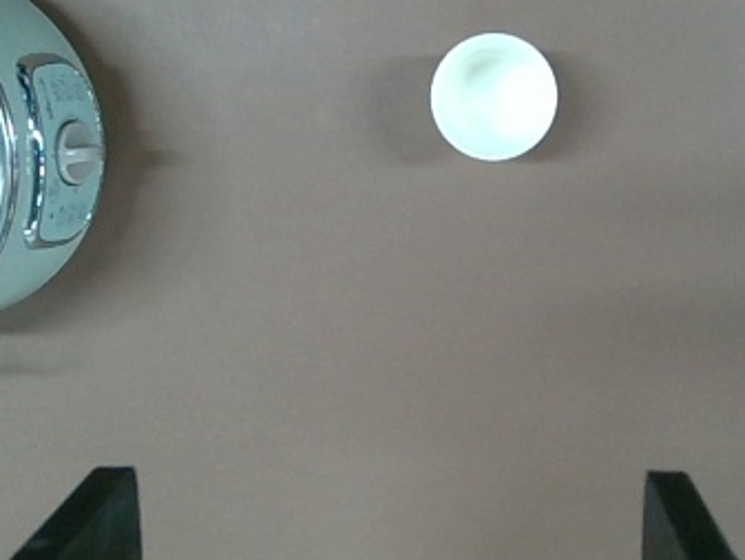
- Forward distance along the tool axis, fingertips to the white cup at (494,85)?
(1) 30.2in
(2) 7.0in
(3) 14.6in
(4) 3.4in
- (3) 14.6in
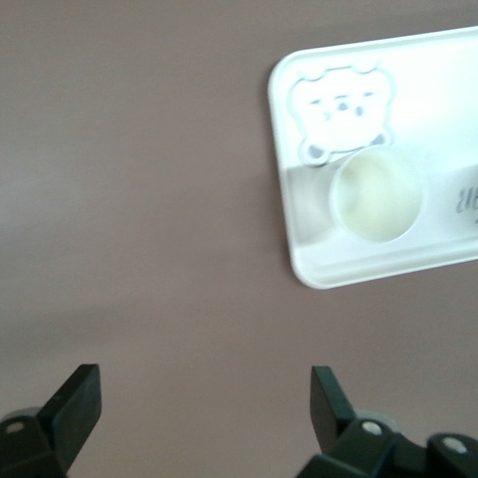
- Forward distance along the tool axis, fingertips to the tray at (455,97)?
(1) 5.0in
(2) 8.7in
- (2) 8.7in
